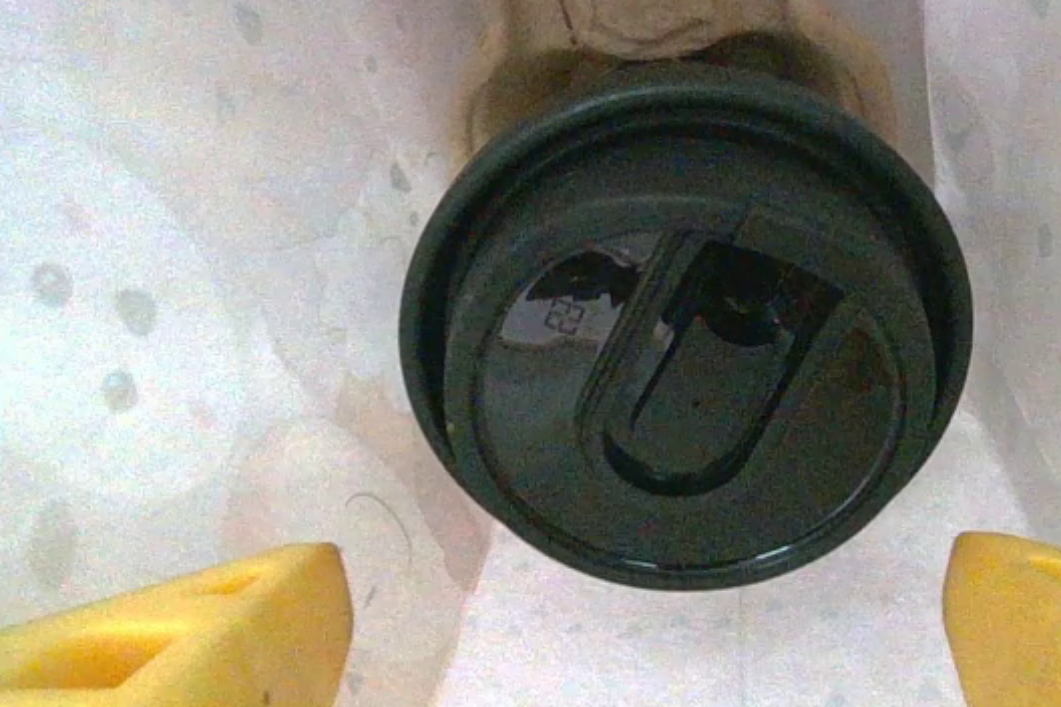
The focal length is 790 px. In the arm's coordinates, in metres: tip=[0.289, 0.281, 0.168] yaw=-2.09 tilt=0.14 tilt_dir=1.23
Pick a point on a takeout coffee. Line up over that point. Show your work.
Takeout coffee: at (688, 324)
Going straight down, the gripper lands at: (669, 444)
Offset right in the image ≈ 0.003 m
Offset up in the image ≈ 0.021 m
Image right, in the arm's axes = (cos(yaw), sin(yaw)) = (cos(-2.09), sin(-2.09)) = (-0.496, -0.868)
Image up, in the arm's axes = (-sin(yaw), cos(yaw)) = (0.868, -0.496)
Move = offset right * image right + offset up * image up = 0.003 * (-0.496, -0.868) + 0.021 * (0.868, -0.496) = (0.017, -0.013) m
Goal = tip + move = (0.289, 0.281) + (0.017, -0.013) = (0.306, 0.268) m
Length of the move = sqrt(0.017^2 + (-0.013)^2) = 0.021 m
Lined up already (within 0.02 m)? 0.021 >= 0.02, so no
